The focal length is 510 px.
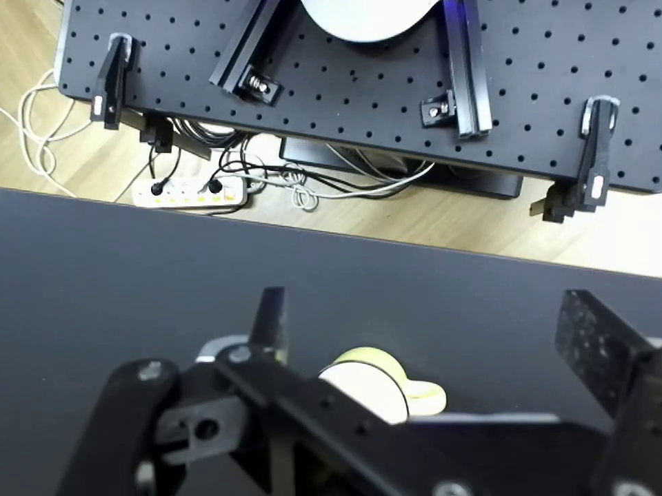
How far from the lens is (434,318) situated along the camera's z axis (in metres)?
0.52

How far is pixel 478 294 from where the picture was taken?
514mm

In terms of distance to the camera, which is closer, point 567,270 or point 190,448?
point 190,448

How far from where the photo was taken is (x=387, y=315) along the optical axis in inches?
20.93

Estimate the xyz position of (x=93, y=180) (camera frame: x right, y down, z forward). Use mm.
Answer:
(-695, -199, 1484)

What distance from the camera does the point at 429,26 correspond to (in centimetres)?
51.7

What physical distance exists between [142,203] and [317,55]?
1036mm

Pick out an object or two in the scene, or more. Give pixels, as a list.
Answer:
- yellow mug [374, 358]

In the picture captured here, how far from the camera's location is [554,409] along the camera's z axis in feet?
1.64

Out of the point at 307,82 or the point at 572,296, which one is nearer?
the point at 572,296

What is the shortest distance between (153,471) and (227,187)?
131.6 centimetres

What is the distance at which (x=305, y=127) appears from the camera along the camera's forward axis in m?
0.55

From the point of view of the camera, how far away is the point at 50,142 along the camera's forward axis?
151.0 cm

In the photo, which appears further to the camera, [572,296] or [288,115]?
[288,115]

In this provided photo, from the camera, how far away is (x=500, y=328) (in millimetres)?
510

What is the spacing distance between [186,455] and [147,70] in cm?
56.0

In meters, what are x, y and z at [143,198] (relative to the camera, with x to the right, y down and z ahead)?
(-0.526, -0.138, 1.423)

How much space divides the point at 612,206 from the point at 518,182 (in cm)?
22.5
